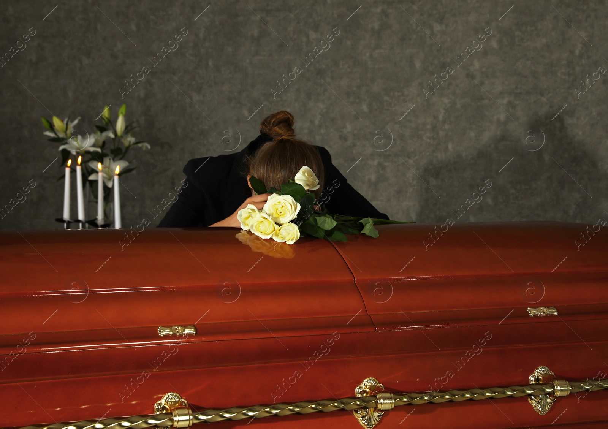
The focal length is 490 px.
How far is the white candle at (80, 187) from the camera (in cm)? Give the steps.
Edge pixels: (79, 155), (81, 228)
Physical span ≈ 32.6 cm
Span in the image = √((81 − 79)² + (228 − 155)²) = 73 px
Depth = focal length × physical span ÷ span in the image = 490 × 32.6 ÷ 73 = 218.8 cm
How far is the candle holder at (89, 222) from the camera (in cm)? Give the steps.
Edge pixels: (55, 219), (110, 225)
Physical span ≈ 25.7 cm
Span in the image = √((110 − 55)² + (225 − 219)²) = 55 px
Depth = focal length × physical span ÷ span in the image = 490 × 25.7 ÷ 55 = 229.0 cm
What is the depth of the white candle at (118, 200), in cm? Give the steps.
Edge pixels: (116, 167), (118, 228)
Physical span ≈ 28.1 cm
Span in the image = √((118 − 116)² + (228 − 167)²) = 61 px
Depth = focal length × physical span ÷ span in the image = 490 × 28.1 ÷ 61 = 225.7 cm
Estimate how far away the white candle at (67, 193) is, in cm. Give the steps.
Edge pixels: (67, 161), (66, 227)
Physical span ≈ 29.2 cm
Span in the image = √((67 − 66)² + (227 − 161)²) = 66 px
Depth = focal length × physical span ÷ span in the image = 490 × 29.2 ÷ 66 = 216.8 cm
